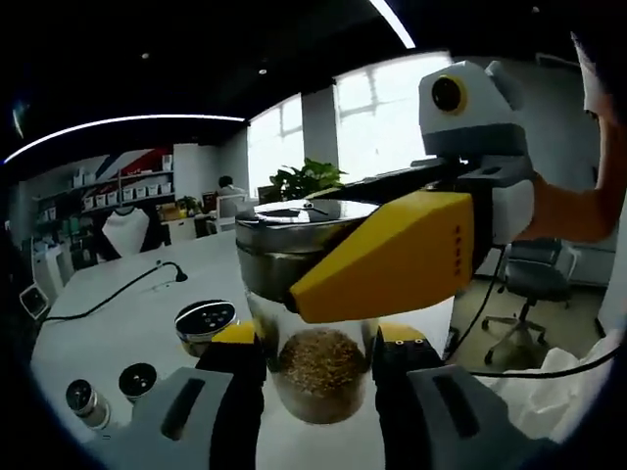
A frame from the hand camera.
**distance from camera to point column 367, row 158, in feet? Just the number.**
7.9

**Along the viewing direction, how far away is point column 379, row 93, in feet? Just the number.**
6.8

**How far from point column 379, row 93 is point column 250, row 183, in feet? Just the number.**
10.1

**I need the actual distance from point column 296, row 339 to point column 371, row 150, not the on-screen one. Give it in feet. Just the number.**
8.5

